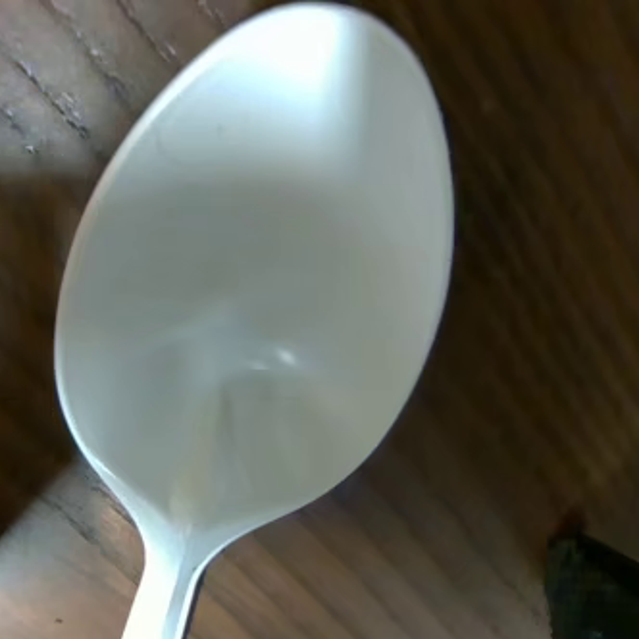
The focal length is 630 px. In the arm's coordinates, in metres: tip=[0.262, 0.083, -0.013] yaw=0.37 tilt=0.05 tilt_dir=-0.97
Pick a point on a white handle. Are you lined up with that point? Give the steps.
White handle: pixel (168, 587)
Spot straight below the gripper: (237, 560)
Gap right in the picture ≈ -0.010 m
Gap up in the picture ≈ 0.000 m
Picture right, in the arm's axes = (cos(yaw), sin(yaw)) = (cos(0.37), sin(0.37)) = (0.932, 0.362)
Picture up, in the arm's axes = (-sin(yaw), cos(yaw)) = (-0.362, 0.932)
Move = gap right × picture right + gap up × picture up = -0.010 × (0.932, 0.362) + 0.000 × (-0.362, 0.932) = (-0.009, -0.004) m
New position = tip + move = (0.262, 0.083) + (-0.009, -0.004) = (0.253, 0.079) m
Distance to move = √((-0.009)² + (-0.004)²) = 0.010 m
Lined up (within 0.02 m)? 0.010 < 0.02, so yes
